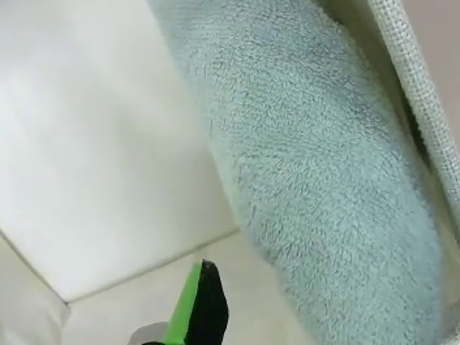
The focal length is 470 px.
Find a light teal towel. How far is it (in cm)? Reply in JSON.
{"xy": [312, 150], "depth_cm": 13.5}
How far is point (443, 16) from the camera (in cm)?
25.7
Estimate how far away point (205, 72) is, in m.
0.156
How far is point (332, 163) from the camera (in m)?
0.133
